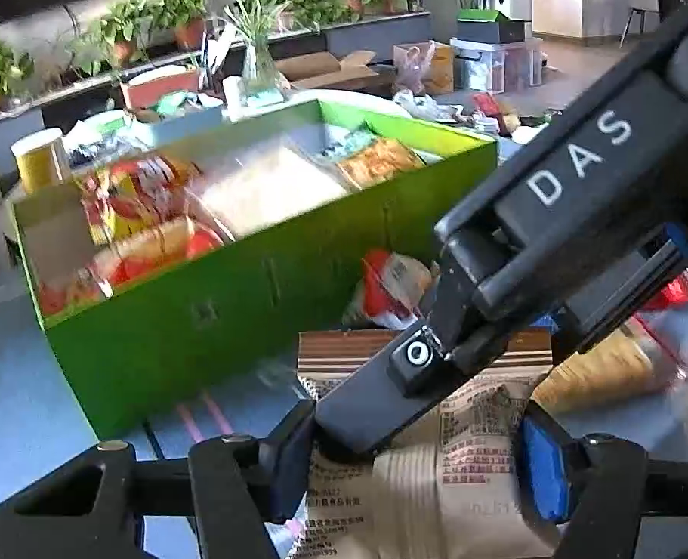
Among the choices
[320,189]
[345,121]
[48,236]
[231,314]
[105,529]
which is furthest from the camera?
[345,121]

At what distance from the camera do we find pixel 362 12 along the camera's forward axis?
2.374 meters

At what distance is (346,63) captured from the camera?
2.267 m

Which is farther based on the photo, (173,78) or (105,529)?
(173,78)

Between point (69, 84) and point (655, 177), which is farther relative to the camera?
point (69, 84)

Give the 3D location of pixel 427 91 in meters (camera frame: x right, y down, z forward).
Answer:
(0.368, -0.855, 2.454)

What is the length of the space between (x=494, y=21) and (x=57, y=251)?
2413 mm

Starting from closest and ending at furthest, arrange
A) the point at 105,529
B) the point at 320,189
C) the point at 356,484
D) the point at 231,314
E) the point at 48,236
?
the point at 105,529 → the point at 356,484 → the point at 231,314 → the point at 320,189 → the point at 48,236

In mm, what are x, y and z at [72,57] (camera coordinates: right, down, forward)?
(-1088, -853, 1912)

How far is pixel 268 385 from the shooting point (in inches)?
9.70

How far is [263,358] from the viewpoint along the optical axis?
0.857ft

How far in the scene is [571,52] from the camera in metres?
3.323

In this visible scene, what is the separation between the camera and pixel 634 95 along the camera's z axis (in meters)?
0.069

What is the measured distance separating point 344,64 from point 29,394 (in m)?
2.242

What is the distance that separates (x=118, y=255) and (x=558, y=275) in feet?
0.722

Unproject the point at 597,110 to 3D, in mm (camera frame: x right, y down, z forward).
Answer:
(36, -24, 72)

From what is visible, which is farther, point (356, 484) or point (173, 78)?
point (173, 78)

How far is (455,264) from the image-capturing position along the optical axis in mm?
84

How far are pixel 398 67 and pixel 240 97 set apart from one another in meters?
1.524

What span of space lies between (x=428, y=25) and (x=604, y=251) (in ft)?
9.186

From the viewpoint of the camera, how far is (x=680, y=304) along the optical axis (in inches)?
9.94

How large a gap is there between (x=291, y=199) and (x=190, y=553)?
0.632 ft

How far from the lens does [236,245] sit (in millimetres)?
232
